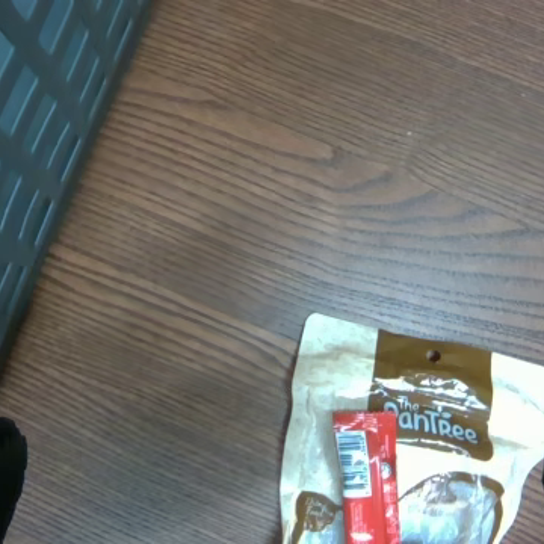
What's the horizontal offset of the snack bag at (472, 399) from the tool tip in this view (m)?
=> right by 0.111
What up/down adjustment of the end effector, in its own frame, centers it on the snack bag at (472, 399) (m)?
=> down by 0.114
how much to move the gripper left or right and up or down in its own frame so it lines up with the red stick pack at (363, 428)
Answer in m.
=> right by 0.046, down by 0.116
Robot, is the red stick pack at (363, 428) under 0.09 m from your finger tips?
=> No
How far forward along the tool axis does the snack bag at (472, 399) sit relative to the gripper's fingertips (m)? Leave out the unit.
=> 0.147
